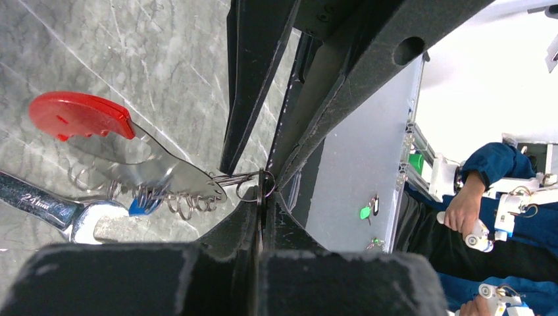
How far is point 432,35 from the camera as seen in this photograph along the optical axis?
8.2 cm

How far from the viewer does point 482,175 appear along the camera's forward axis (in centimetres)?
86.1

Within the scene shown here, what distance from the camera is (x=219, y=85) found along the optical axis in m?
0.33

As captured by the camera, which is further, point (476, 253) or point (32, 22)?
point (476, 253)

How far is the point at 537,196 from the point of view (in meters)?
0.79

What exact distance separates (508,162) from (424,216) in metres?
0.33

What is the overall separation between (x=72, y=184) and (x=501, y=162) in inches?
42.47

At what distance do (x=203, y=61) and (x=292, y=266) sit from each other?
0.31 meters

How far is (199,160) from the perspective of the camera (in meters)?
0.32

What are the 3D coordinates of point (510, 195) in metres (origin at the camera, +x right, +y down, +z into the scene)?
(0.689, 0.107, 0.831)

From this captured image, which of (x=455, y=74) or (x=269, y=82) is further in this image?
(x=455, y=74)

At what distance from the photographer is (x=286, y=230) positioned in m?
0.09

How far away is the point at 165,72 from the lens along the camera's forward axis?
0.911ft

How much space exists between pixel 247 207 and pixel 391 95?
0.69 m

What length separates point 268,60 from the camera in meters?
0.09

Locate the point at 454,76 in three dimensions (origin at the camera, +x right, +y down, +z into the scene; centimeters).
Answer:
(81.6, -38.5, 130.4)

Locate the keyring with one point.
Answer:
[179, 205]
